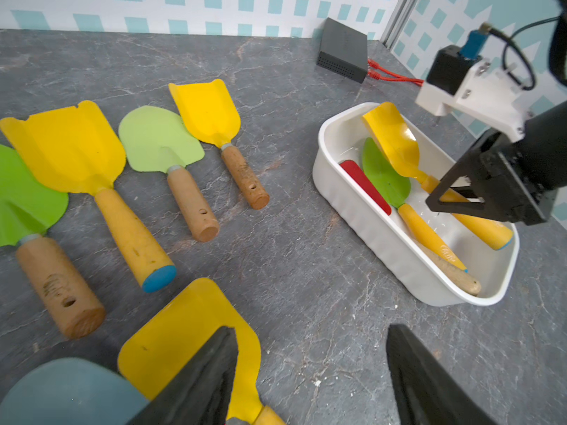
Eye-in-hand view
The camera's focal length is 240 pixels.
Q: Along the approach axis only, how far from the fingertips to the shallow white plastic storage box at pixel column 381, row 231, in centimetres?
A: 14.8 cm.
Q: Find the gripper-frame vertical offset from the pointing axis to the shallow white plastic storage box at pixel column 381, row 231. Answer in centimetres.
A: The gripper should go 4.7 cm down.
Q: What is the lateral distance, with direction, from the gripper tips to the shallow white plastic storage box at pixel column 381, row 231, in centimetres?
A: 7.7 cm to the right or so.
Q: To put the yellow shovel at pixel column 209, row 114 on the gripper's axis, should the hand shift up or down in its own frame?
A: Move the gripper up.
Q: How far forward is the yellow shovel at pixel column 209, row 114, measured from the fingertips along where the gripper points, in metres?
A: About 0.251 m along the axis.
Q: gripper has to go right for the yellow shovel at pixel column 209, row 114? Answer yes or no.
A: no
